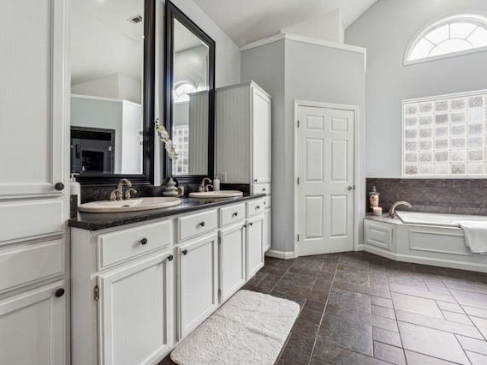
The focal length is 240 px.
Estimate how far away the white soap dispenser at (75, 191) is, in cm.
115.7
